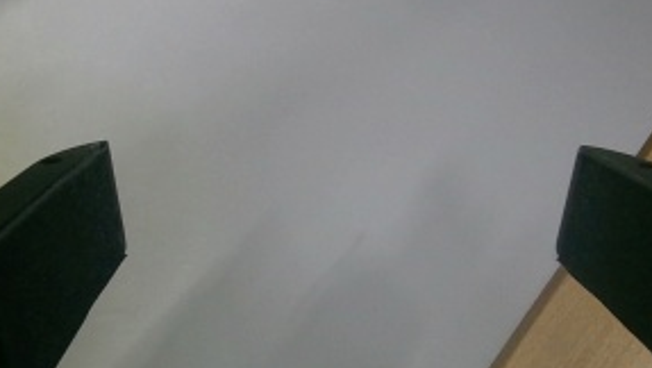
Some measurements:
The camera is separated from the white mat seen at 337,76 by 7 inches.
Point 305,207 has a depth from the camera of 6 inches.
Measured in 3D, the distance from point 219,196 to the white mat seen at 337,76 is 2 inches.
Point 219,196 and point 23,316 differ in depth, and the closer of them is point 23,316.
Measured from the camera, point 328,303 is 5 inches away.
